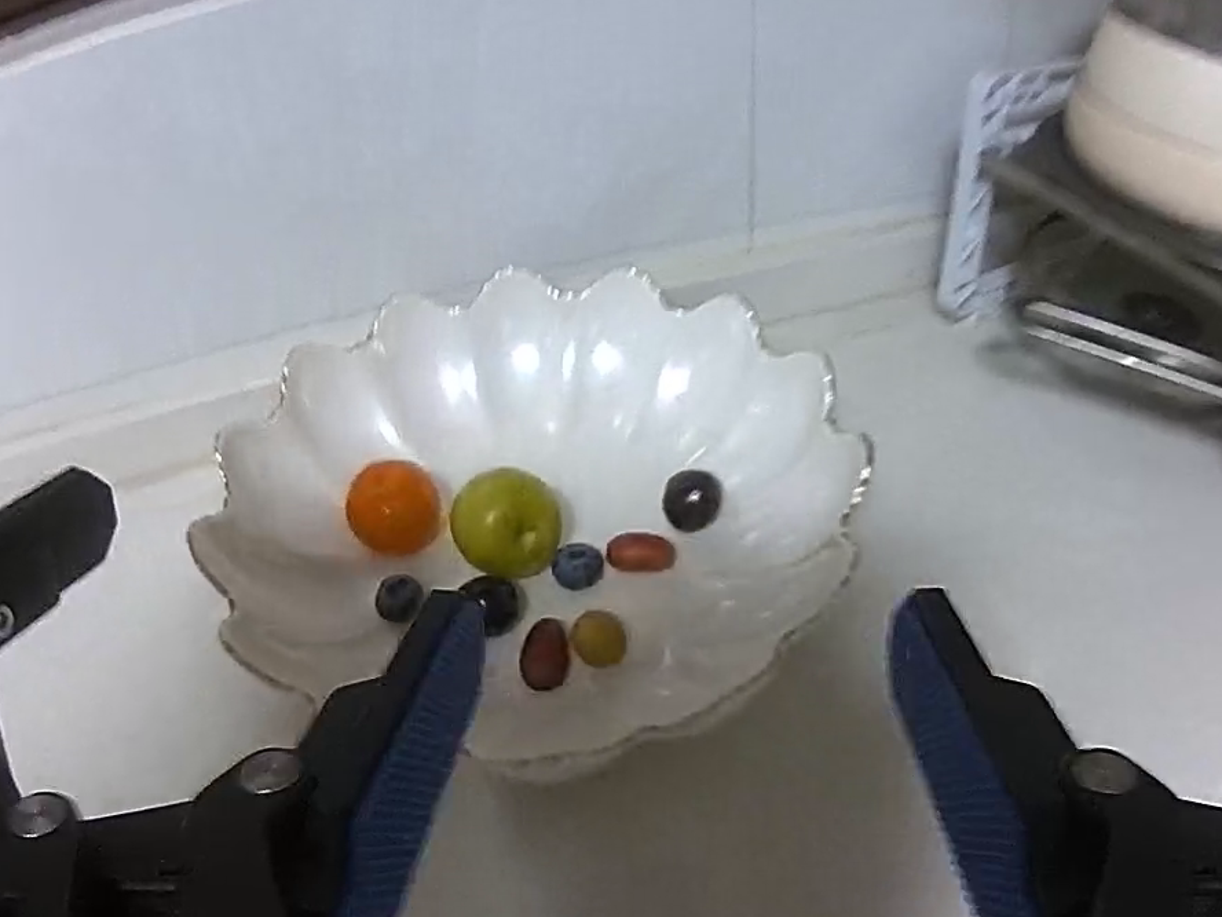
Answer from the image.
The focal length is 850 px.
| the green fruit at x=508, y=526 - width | 4.9 cm |
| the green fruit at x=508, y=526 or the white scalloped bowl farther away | The white scalloped bowl |
